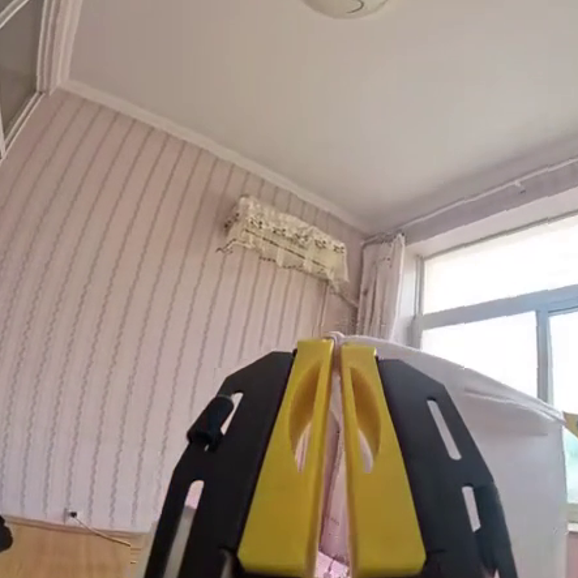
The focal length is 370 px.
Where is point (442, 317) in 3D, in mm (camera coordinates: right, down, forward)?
(1218, 212, 2741)

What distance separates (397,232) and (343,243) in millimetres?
461

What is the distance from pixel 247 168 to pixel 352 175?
0.80 metres

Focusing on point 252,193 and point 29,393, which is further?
point 252,193

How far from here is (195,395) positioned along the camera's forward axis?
233.6 centimetres

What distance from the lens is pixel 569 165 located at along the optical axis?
1.76 m

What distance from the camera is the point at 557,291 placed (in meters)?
1.95

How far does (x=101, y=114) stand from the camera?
2265 millimetres

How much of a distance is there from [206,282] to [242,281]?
0.858ft

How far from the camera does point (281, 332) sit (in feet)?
8.97

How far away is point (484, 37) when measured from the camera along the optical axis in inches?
54.63

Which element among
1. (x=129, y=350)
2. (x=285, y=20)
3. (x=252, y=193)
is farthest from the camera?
(x=252, y=193)

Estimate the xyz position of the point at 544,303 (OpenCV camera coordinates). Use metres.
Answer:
(1.648, 0.052, 2.012)

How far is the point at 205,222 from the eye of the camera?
8.363ft

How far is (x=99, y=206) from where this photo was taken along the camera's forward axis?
7.213 feet

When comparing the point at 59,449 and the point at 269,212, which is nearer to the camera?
the point at 59,449

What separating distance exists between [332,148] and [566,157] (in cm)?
153.3

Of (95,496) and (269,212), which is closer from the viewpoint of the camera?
(95,496)

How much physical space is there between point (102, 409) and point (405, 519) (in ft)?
7.74

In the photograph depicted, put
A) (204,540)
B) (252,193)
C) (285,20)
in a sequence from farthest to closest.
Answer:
1. (252,193)
2. (285,20)
3. (204,540)

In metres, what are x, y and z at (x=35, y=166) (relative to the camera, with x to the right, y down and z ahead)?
(-1.615, -0.809, 2.009)

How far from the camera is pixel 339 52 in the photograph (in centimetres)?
172.9

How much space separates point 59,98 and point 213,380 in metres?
2.23
